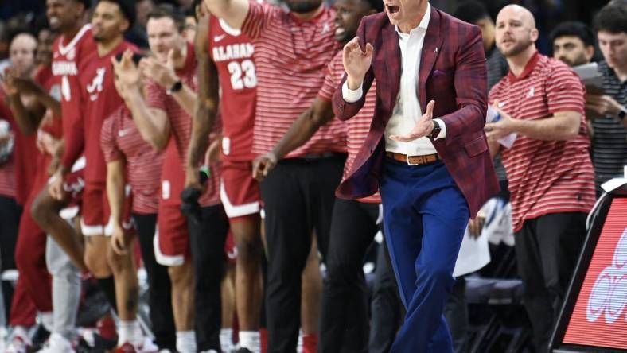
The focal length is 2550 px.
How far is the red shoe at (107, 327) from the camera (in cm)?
2076.6
